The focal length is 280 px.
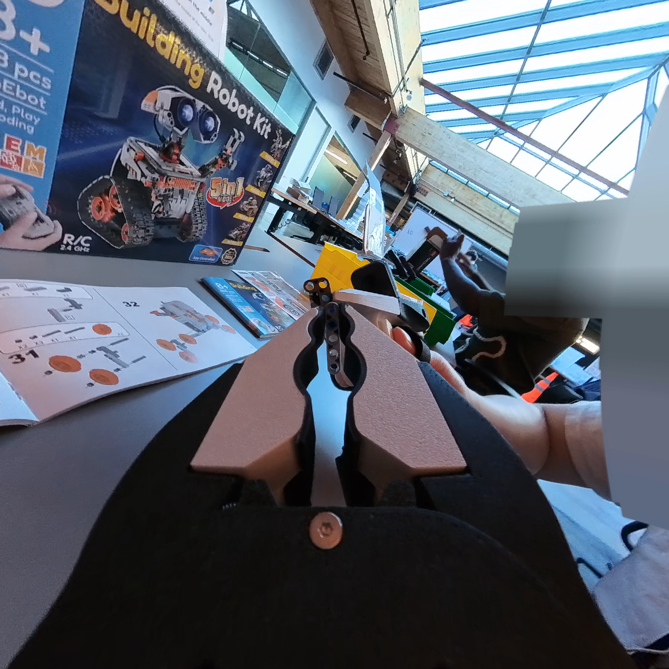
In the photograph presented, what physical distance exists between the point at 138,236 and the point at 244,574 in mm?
370

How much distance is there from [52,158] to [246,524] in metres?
0.315

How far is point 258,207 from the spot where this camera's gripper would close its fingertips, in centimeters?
35.6

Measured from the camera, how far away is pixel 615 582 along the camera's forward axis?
249 millimetres

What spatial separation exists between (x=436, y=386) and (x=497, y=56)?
732.4 cm

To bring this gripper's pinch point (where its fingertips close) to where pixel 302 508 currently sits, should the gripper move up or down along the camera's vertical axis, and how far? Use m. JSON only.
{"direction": "down", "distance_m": 0.047}

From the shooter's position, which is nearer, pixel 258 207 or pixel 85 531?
pixel 85 531

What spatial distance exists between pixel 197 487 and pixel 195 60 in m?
0.353

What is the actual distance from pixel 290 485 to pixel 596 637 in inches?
6.98

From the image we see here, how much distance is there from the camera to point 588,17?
3.845 m

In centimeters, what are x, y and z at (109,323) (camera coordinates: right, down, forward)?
(-17.8, -0.8, 22.2)

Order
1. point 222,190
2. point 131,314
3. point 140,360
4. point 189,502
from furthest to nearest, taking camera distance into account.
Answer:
1. point 222,190
2. point 131,314
3. point 140,360
4. point 189,502

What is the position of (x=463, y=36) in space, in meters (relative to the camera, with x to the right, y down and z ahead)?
(2.152, -4.982, 4.691)

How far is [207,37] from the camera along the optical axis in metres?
0.374

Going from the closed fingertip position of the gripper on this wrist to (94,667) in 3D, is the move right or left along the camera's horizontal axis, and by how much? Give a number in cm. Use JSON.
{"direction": "left", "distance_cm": 3.1}

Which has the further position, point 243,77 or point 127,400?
point 243,77

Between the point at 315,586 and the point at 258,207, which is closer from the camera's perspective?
the point at 315,586

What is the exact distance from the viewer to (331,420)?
0.284 metres

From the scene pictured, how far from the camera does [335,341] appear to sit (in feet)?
0.480

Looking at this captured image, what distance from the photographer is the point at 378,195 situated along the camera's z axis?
1.479 m

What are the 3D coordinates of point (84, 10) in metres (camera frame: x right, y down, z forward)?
(-0.166, -0.215, 0.186)

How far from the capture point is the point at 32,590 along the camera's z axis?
0.104m

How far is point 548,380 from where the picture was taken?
135.44 inches

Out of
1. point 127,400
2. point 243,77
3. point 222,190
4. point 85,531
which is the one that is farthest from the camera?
point 243,77

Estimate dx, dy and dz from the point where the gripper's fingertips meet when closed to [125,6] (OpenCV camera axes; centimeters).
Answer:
(-14.8, -21.9, 4.7)

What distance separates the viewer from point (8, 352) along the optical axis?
164 mm

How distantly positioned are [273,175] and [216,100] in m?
0.135
